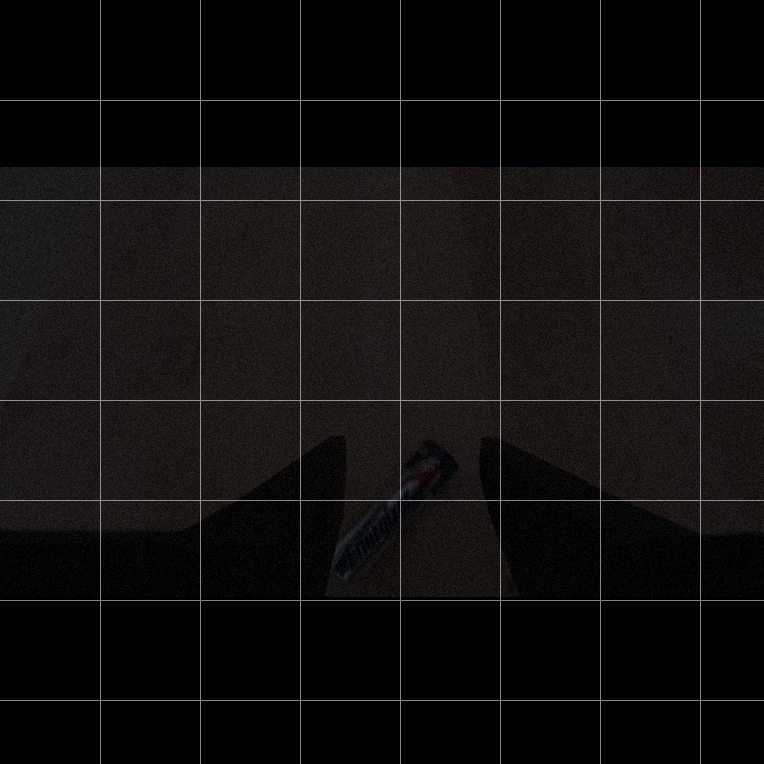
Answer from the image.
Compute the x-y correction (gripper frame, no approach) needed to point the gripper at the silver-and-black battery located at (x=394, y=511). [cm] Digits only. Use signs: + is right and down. [-0.7, 2.2]
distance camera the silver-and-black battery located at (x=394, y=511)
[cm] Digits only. 11.9
